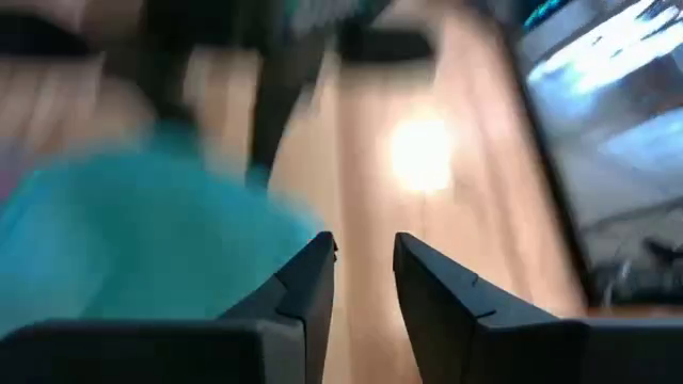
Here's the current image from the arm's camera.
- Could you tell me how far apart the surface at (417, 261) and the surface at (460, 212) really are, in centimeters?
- About 27.0 cm
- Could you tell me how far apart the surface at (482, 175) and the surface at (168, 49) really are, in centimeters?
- About 33.4 cm
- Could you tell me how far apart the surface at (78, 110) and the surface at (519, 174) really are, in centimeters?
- About 43.4 cm
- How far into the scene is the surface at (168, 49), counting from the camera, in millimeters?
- About 130 mm
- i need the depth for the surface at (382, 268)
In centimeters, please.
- About 26.0 cm
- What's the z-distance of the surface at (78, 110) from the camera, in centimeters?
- About 18.3 cm
